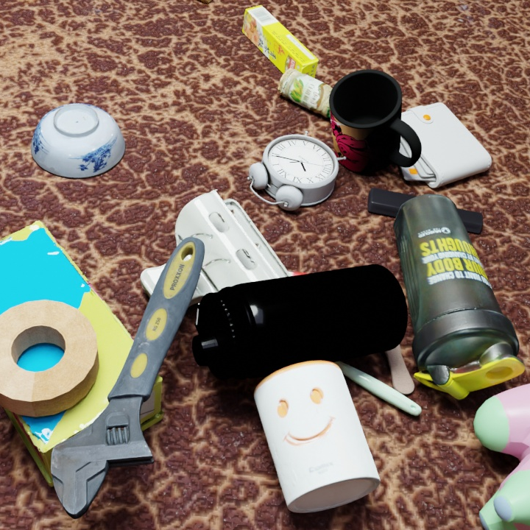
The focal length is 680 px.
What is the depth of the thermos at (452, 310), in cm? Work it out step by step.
Edges: (404, 202), (479, 389)
Real size across the line of sight ≈ 20.7 cm
Size in the image = √((479 − 404)² + (389 − 202)²) = 201 px
Depth = focal length × real size / size in the image = 680 × 20.7 / 201 = 70.0 cm
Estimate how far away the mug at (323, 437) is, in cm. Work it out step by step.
Edges: (292, 364), (339, 506)
Real size across the line of sight ≈ 12.9 cm
Size in the image = √((339 − 292)² + (506 − 364)²) = 150 px
Depth = focal length × real size / size in the image = 680 × 12.9 / 150 = 58.5 cm
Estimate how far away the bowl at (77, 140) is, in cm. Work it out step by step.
Edges: (31, 140), (124, 141)
Real size across the line of sight ≈ 11.2 cm
Size in the image = √((124 − 31)² + (141 − 140)²) = 93 px
Depth = focal length × real size / size in the image = 680 × 11.2 / 93 = 81.9 cm
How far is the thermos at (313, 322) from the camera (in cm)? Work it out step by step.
Edges: (192, 343), (406, 301)
Real size across the line of sight ≈ 20.0 cm
Size in the image = √((406 − 192)² + (343 − 301)²) = 218 px
Depth = focal length × real size / size in the image = 680 × 20.0 / 218 = 62.4 cm
